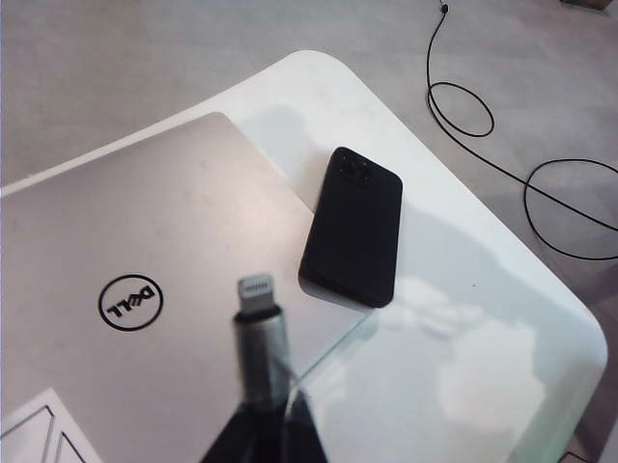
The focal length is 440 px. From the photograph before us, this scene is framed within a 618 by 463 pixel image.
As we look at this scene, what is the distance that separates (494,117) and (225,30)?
1.06m

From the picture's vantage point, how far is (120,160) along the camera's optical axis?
0.34m

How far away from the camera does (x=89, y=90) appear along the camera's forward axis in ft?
3.94

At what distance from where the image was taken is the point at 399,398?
13.55 inches

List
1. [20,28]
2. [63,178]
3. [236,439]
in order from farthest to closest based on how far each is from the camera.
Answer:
[20,28] > [63,178] > [236,439]

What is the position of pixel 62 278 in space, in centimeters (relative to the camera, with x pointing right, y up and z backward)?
(-16.7, -3.0, -28.9)

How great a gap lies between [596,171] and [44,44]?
197.6cm

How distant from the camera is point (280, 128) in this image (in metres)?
0.45

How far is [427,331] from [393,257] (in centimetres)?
7.1

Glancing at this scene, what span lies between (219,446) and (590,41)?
292.7 centimetres

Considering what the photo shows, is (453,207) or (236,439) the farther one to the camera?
(453,207)

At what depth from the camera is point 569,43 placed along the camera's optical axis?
2263 mm

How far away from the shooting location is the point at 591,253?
1505 millimetres

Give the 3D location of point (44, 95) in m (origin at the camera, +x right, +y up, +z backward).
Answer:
(-0.711, 0.360, -1.149)

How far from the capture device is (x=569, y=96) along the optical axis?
199.2 centimetres

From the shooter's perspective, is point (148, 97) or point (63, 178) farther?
point (148, 97)

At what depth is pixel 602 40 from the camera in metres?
2.42
